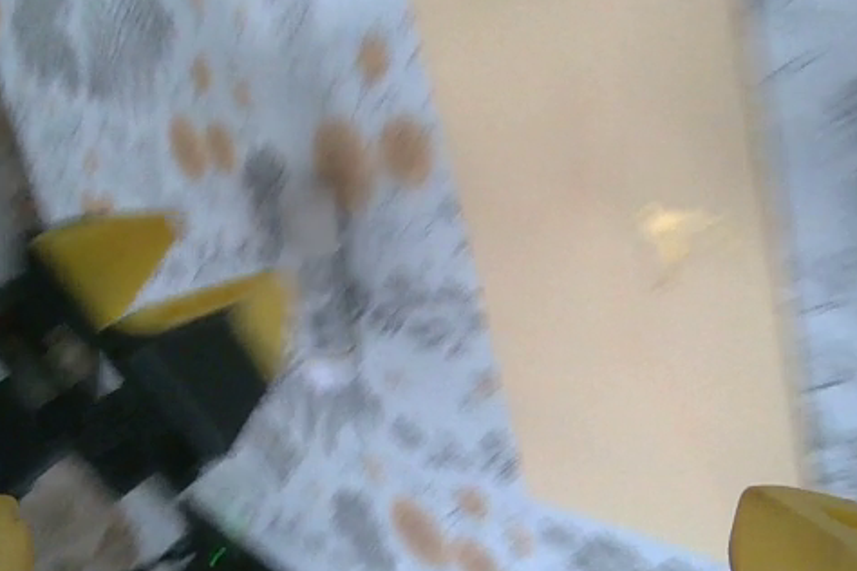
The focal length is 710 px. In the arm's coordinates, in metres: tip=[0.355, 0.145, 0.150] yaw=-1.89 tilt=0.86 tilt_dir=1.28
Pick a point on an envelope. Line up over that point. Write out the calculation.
Envelope: at (602, 187)
Where the gripper would land: (794, 233)
Offset right in the image ≈ -0.052 m
Offset up in the image ≈ 0.000 m
Image right, in the arm's axes = (cos(yaw), sin(yaw)) = (cos(-1.89), sin(-1.89)) = (-0.314, -0.949)
Image up, in the arm's axes = (-sin(yaw), cos(yaw)) = (0.949, -0.314)
Move = offset right * image right + offset up * image up = -0.052 * (-0.314, -0.949) + 0.000 * (0.949, -0.314) = (0.016, 0.049) m
Target = tip + move = (0.355, 0.145) + (0.016, 0.049) = (0.371, 0.194) m
Distance to move = sqrt(0.016^2 + 0.049^2) = 0.052 m
Lined up before moving (within 0.02 m)? 0.052 >= 0.02, so no
